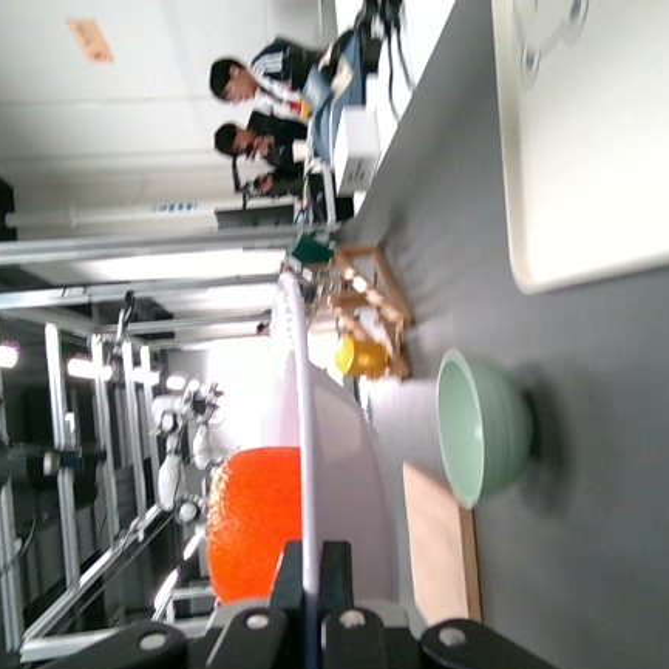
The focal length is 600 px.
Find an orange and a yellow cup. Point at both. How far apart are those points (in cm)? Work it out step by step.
Orange: at (254, 498), depth ≈ 20.5 cm
Yellow cup: at (360, 356), depth ≈ 97.3 cm
Offset in the image plane ≈ 8.9 cm
Depth offset = 97.3 - 20.5 = 76.8 cm
Total distance = √(offset in the image plane² + depth offset²) = √(8.9² + 76.8²) = 77.3 cm
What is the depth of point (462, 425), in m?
0.57
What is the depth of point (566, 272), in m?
0.41
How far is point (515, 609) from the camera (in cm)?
58.3
